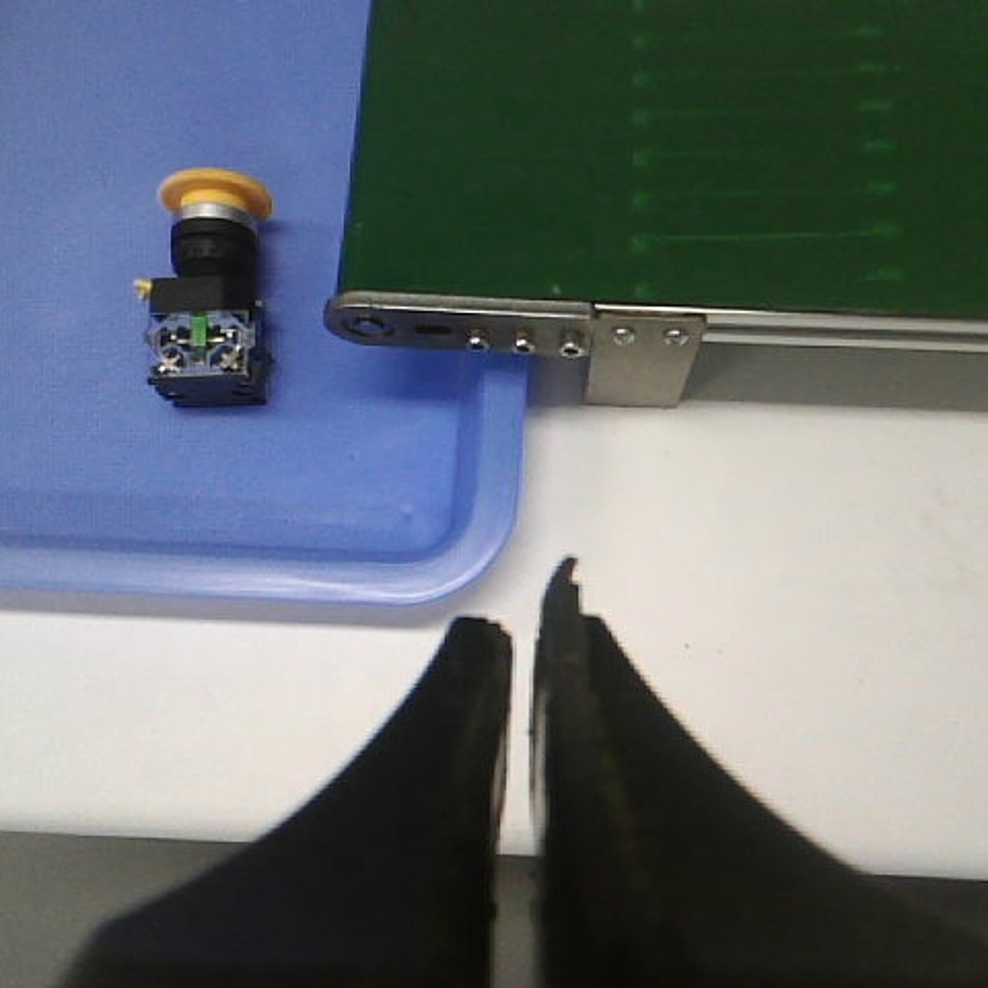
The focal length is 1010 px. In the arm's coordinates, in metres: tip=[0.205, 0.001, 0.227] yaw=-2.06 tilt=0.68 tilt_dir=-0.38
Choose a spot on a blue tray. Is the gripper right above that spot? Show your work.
Blue tray: pixel (31, 464)
Spot straight below the gripper: (562, 772)
Error right in the image ≈ -0.180 m
Error up in the image ≈ 0.096 m
Image right, in the arm's axes = (cos(yaw), sin(yaw)) = (cos(-2.06), sin(-2.06)) = (-0.470, -0.883)
Image up, in the arm's axes = (-sin(yaw), cos(yaw)) = (0.883, -0.470)
Move = error right × image right + error up × image up = -0.180 × (-0.470, -0.883) + 0.096 × (0.883, -0.470) = (0.169, 0.114) m
New position = tip + move = (0.205, 0.001) + (0.169, 0.114) = (0.374, 0.115) m
Distance to move = √(0.169² + 0.114²) = 0.204 m
Lined up (within 0.02 m)? 0.204 ≥ 0.02, so no
